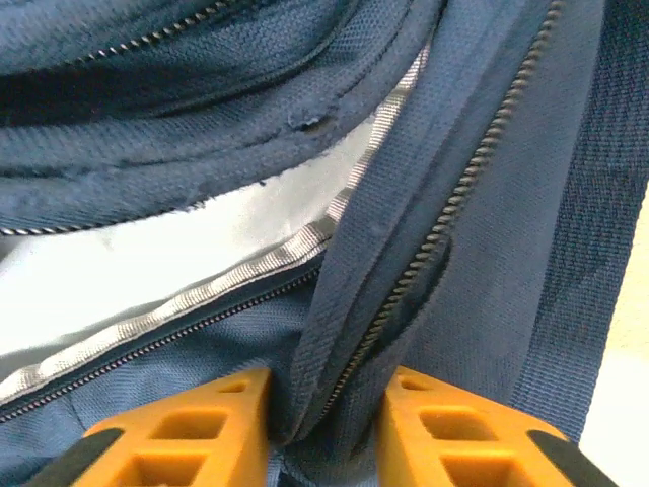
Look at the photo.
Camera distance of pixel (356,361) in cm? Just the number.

7.6

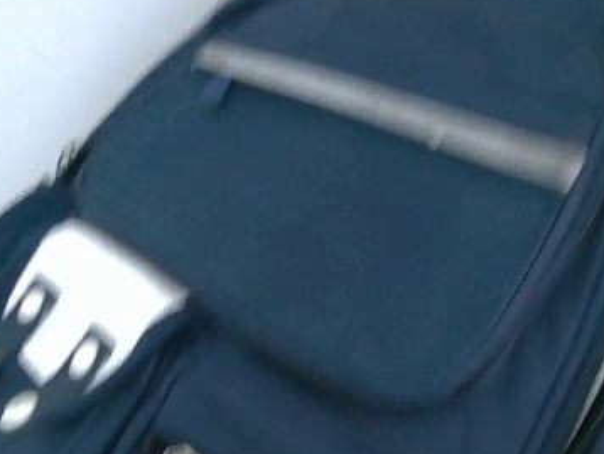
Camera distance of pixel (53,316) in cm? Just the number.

31.0

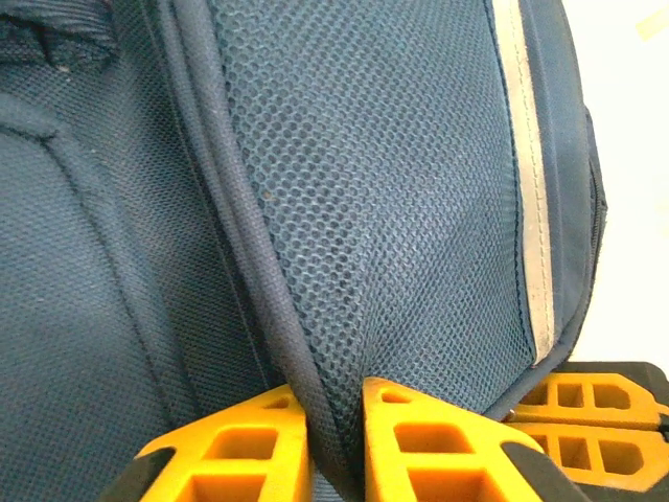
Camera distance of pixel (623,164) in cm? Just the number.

36.5

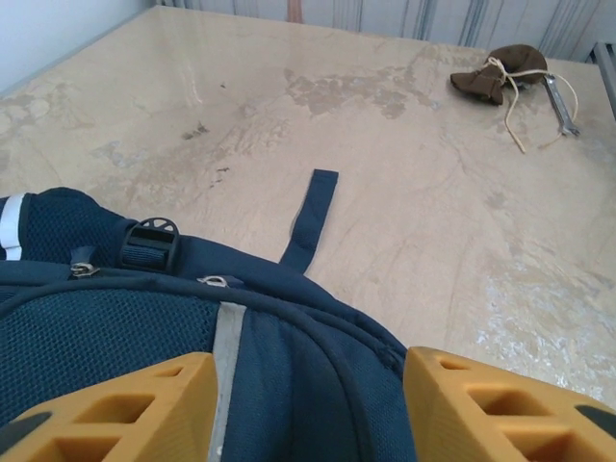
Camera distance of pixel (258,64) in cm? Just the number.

51.1

